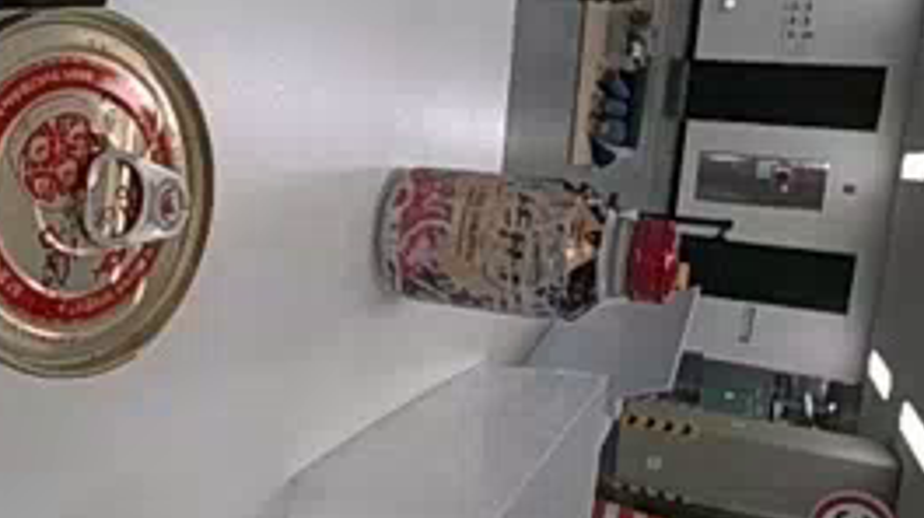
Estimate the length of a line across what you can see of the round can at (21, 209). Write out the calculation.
Actual size ≈ 6.9 cm
Edge pixels: (21, 15), (21, 369)
Apparent size = 369 - 15 = 354 px
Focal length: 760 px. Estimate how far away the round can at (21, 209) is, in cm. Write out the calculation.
Depth = focal length · actual size / apparent size = 760 · 6.9 / 354 = 14.8 cm
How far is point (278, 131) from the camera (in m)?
0.280
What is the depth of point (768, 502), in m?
7.769
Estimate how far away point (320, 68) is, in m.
0.301
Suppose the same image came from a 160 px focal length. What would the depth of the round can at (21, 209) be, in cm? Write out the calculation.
Depth = focal length · actual size / apparent size = 160 · 6.9 / 354 = 3.1 cm
